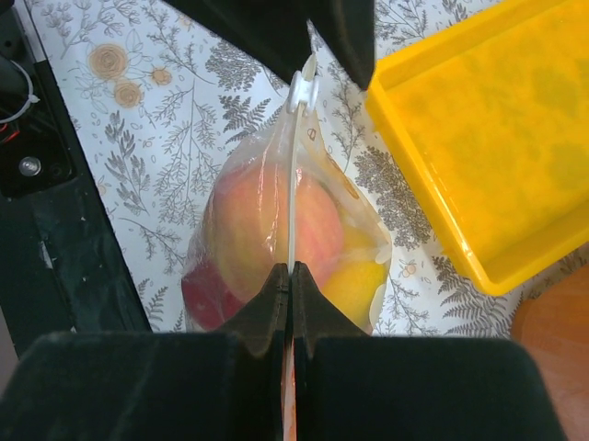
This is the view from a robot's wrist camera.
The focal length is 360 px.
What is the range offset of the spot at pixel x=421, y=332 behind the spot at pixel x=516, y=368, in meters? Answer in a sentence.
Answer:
The range offset of the spot at pixel x=421, y=332 beyond the spot at pixel x=516, y=368 is 0.351 m.
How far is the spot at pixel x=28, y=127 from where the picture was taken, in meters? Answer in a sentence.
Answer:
The range from the camera to the spot at pixel x=28, y=127 is 0.356 m.
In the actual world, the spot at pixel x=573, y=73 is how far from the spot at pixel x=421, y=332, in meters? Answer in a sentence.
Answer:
The actual distance between the spot at pixel x=573, y=73 and the spot at pixel x=421, y=332 is close to 0.356 m.
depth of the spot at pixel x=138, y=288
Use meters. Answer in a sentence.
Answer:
Seen from the camera, the spot at pixel x=138, y=288 lies at a depth of 0.358 m.
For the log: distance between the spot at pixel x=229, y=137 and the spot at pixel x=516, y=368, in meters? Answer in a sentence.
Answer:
The spot at pixel x=229, y=137 and the spot at pixel x=516, y=368 sit about 0.374 m from each other.
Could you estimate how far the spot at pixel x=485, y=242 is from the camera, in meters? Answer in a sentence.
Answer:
From where the picture was taken, the spot at pixel x=485, y=242 is about 0.395 m away.
